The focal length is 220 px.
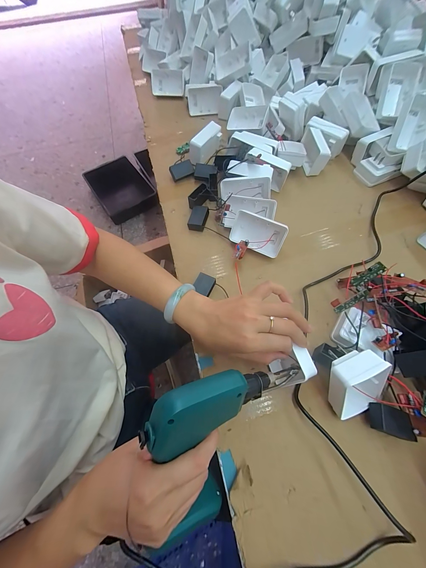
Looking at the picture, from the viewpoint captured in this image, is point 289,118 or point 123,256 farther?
point 289,118

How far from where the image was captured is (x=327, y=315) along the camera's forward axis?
1.107 feet

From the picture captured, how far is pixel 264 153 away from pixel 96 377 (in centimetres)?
47.0

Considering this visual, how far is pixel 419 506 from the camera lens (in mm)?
237

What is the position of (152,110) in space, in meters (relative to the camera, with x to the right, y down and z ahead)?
(-0.170, -0.489, 0.613)

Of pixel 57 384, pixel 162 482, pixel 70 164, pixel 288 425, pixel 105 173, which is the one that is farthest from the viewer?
pixel 70 164

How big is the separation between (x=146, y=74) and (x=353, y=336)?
3.008 feet

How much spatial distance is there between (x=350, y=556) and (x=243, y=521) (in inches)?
4.32

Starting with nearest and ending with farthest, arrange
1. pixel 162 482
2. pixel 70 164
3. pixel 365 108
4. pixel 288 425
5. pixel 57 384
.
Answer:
pixel 162 482
pixel 57 384
pixel 288 425
pixel 365 108
pixel 70 164

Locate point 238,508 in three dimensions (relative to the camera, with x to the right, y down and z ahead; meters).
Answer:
(0.028, 0.250, 0.242)

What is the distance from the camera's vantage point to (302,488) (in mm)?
249

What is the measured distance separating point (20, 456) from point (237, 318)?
0.742ft

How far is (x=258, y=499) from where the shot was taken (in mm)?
246

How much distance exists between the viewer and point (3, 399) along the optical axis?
0.180 metres

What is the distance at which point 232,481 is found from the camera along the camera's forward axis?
25.2cm

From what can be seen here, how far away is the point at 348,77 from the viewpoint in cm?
50.9

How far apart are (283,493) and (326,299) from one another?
25.8 centimetres

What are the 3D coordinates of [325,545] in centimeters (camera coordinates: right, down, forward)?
(11.8, 27.4, 22.8)

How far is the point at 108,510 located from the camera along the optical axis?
180 mm

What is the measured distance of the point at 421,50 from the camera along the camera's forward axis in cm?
43.0

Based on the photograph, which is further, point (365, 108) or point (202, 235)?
point (365, 108)

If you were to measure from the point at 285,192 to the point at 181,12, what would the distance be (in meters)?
0.612

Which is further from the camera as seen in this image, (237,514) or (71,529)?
(237,514)
